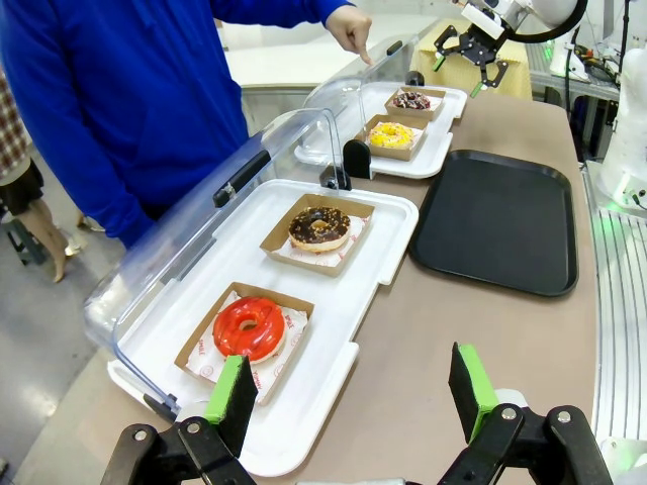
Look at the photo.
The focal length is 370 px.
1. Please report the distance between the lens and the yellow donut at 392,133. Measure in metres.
0.744m
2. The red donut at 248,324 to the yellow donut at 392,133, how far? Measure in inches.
20.2in
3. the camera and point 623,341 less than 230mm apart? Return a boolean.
False
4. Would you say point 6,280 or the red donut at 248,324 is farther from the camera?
Point 6,280
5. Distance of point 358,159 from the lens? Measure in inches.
26.4in
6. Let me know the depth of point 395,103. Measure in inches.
33.6in
